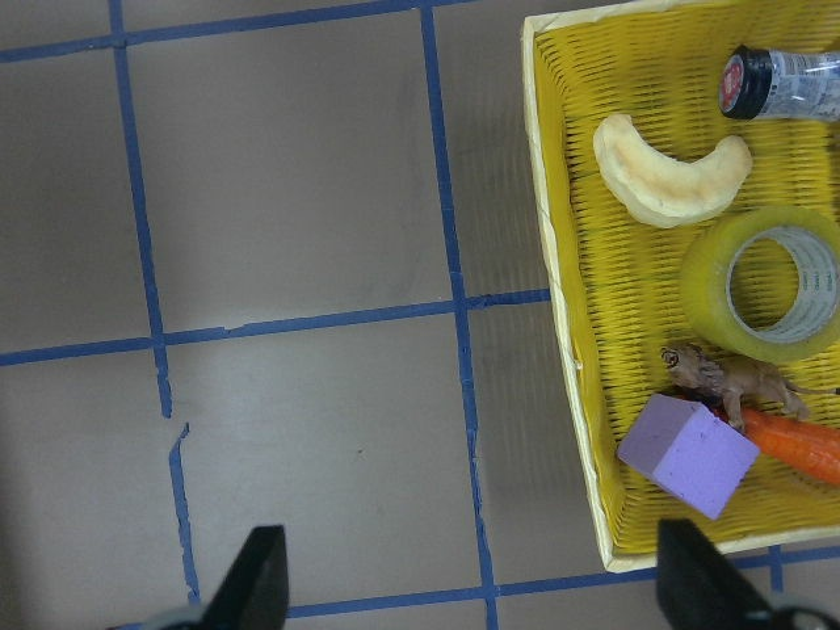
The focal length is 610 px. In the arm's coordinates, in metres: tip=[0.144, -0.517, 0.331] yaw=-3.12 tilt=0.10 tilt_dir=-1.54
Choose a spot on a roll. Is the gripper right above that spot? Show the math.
Roll: at (806, 331)
Where the gripper would land: (442, 388)
Gap right in the image ≈ 0.263 m
Gap up in the image ≈ 0.041 m
Image right, in the arm's axes = (cos(yaw), sin(yaw)) = (cos(-3.12), sin(-3.12)) = (-1.000, -0.022)
Image up, in the arm's axes = (-sin(yaw), cos(yaw)) = (0.022, -1.000)
Move = gap right × image right + gap up × image up = 0.263 × (-1.000, -0.022) + 0.041 × (0.022, -1.000) = (-0.262, -0.047) m
New position = tip + move = (0.144, -0.517) + (-0.262, -0.047) = (-0.118, -0.564) m
Length of the move = √((-0.262)² + (-0.047)²) = 0.266 m
Lined up (within 0.02 m)? 0.266 ≥ 0.02, so no
